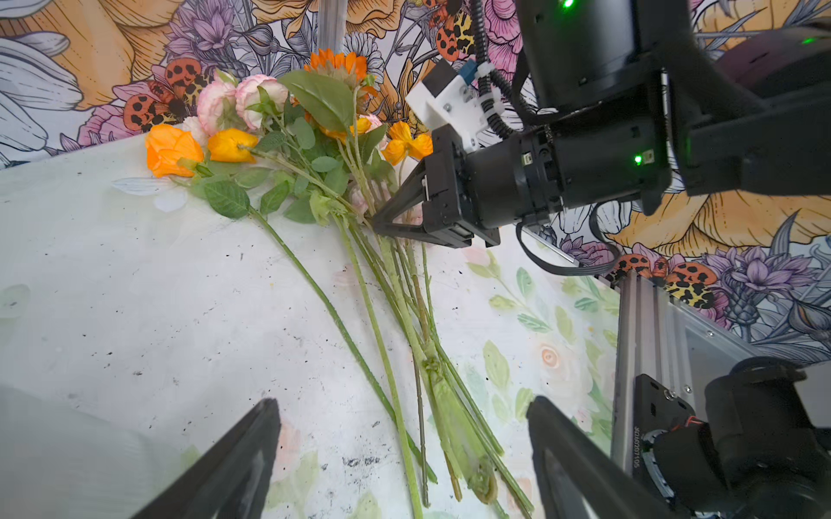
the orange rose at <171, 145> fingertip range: 0.43 meters
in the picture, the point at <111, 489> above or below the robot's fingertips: below
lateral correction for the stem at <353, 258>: left
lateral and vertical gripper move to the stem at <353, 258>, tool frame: 0.07 meters to the left, then 0.09 meters down
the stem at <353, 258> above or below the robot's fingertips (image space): above
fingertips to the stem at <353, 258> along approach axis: 0.26 meters
